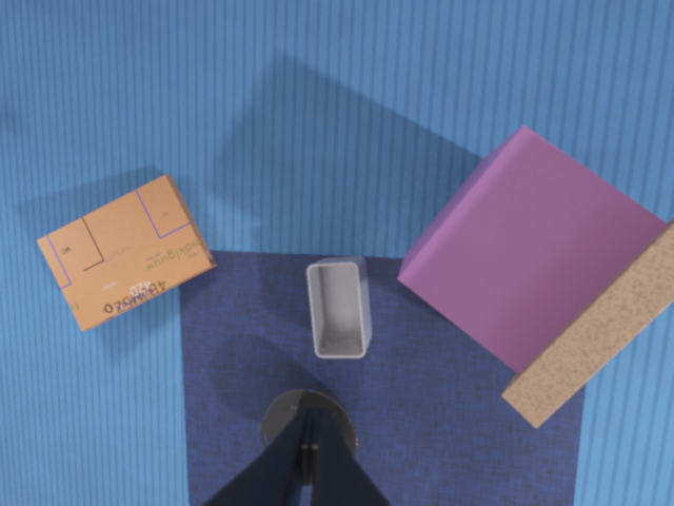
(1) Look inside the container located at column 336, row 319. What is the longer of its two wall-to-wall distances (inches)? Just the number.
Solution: 2.9
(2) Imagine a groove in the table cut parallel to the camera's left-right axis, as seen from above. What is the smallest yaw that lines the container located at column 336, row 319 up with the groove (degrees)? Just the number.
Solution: 85
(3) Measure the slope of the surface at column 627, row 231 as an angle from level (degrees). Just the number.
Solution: 0
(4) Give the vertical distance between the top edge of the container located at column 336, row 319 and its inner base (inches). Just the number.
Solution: 1.5
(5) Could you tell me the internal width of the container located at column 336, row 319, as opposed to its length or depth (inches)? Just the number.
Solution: 1.5
